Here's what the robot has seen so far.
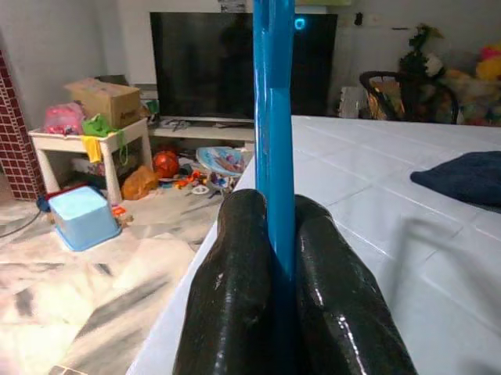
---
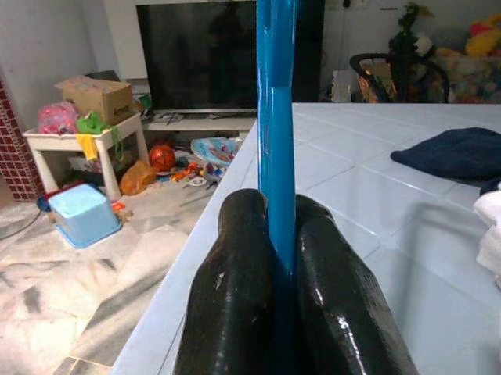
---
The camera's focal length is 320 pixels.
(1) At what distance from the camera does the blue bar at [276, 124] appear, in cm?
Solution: Looks like 8.2 cm.
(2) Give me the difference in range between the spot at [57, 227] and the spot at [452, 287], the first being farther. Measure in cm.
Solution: Roughly 134.2 cm farther from the camera.
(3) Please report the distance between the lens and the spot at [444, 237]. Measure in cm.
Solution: I'd estimate 28.4 cm.
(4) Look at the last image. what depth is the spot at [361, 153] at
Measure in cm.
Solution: 47.6 cm from the camera.
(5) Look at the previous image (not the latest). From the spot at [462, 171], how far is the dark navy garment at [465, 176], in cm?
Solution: ~1.2 cm
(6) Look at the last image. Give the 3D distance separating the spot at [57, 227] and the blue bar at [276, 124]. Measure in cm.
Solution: It's about 179.8 cm.
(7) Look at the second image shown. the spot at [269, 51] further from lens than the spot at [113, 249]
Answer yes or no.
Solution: No
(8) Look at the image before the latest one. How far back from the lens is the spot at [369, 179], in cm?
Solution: 40.5 cm from the camera.
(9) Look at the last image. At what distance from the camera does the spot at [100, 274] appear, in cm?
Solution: The spot at [100, 274] sits about 126.5 cm away.
